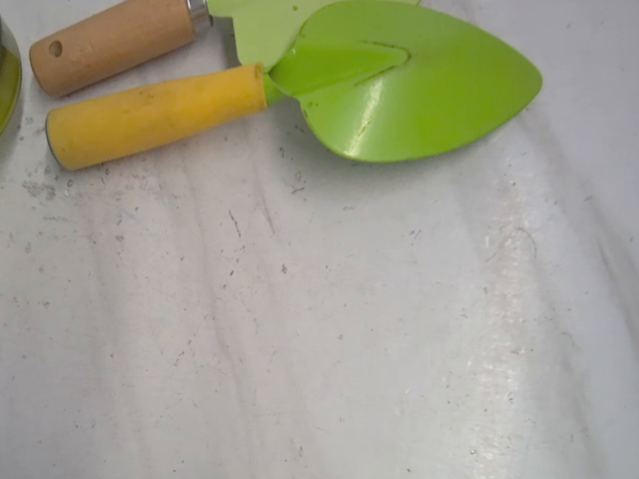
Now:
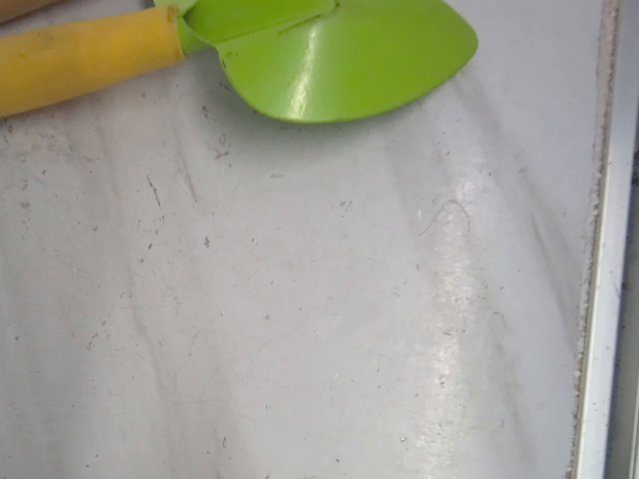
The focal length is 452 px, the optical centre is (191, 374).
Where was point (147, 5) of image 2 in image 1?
[233, 62]
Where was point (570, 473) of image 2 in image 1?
out of view
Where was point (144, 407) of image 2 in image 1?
[226, 418]
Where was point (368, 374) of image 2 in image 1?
[438, 390]
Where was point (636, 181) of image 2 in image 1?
out of view
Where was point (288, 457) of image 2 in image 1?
[362, 466]
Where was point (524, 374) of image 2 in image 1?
[594, 392]
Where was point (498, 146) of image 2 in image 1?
[564, 176]
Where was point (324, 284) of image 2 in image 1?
[395, 306]
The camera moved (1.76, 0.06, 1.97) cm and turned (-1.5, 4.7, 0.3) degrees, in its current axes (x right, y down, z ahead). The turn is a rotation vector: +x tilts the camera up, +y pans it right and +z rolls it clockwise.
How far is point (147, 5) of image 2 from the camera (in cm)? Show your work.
Same point in image 1: (233, 62)
Lens distortion: small, but non-square pixels can throw off triangulation
Depth by eye ≈ 18.4 cm
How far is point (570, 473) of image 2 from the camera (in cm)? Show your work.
Same point in image 1: out of view, so can't triangulate
Depth by eye ≈ 16.1 cm
